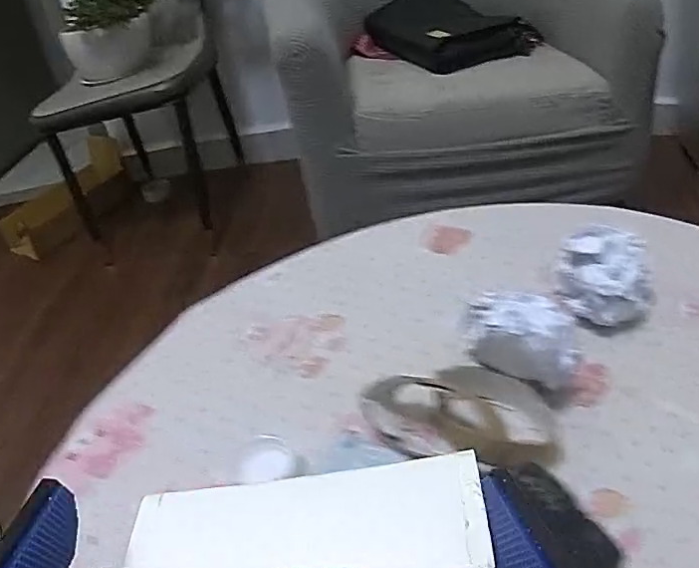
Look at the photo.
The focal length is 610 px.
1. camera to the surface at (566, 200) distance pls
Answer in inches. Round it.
44
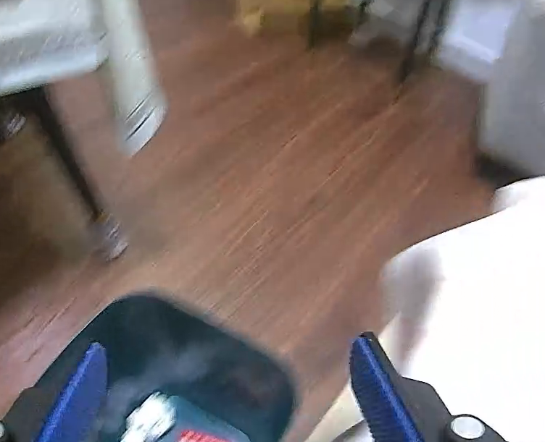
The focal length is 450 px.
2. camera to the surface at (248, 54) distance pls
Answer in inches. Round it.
55
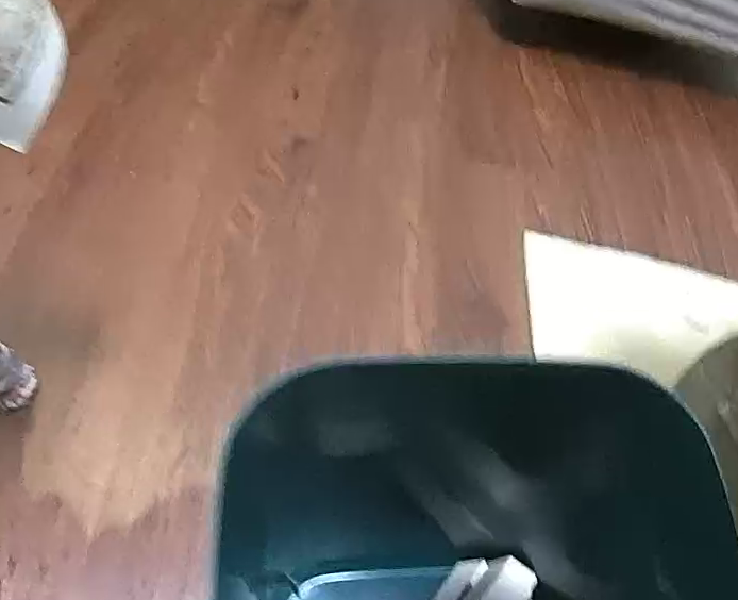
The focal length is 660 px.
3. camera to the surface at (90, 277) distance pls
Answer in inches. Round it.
25
